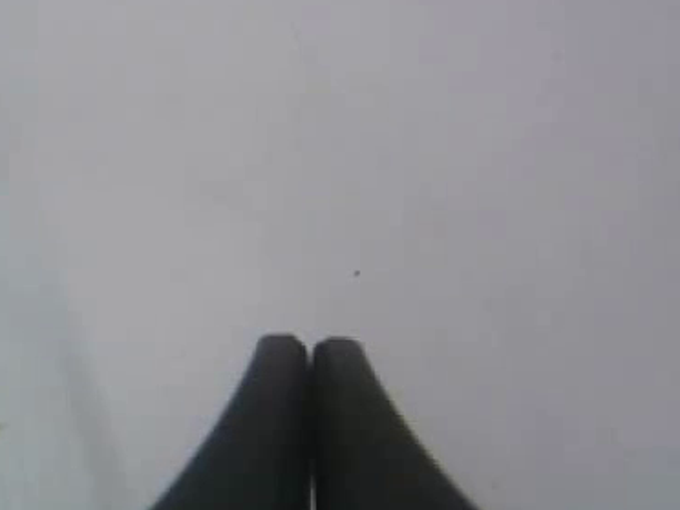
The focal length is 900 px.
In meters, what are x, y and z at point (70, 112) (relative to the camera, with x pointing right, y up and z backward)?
(-0.071, 0.038, -0.235)

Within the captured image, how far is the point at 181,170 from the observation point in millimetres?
235

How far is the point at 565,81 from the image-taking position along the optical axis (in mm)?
230

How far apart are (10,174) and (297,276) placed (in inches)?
3.21

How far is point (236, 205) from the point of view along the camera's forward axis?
0.774 ft

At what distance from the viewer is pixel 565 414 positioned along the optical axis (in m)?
0.239

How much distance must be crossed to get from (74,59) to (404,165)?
9.2 cm

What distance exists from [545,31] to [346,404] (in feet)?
0.518

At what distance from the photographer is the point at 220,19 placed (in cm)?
23.1

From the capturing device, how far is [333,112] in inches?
9.15

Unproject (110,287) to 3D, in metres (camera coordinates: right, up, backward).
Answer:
(-0.061, -0.009, -0.239)

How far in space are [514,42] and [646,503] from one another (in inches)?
4.82

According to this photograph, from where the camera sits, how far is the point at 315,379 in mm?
105

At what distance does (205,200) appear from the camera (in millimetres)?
236

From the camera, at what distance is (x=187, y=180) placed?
0.773 ft

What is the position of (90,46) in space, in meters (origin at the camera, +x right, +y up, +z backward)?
(-0.066, 0.055, -0.233)

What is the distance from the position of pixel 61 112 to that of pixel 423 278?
0.345 feet

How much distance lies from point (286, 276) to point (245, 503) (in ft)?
0.518
